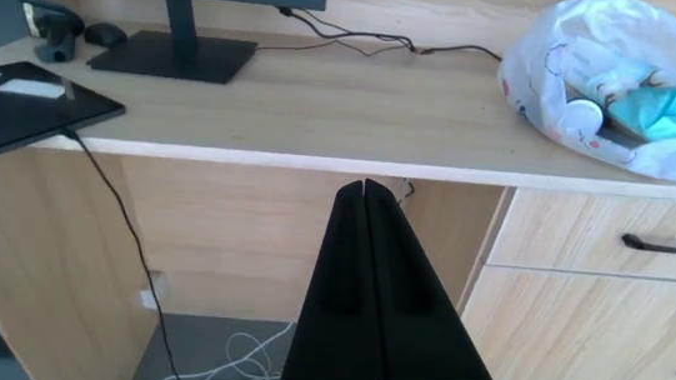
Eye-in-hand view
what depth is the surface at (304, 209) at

112.6 centimetres.

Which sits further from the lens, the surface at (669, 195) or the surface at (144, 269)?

The surface at (144, 269).

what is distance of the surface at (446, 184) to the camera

74.3 centimetres.

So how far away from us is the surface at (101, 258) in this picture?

99.6 centimetres.

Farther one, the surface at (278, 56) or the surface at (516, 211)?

The surface at (278, 56).

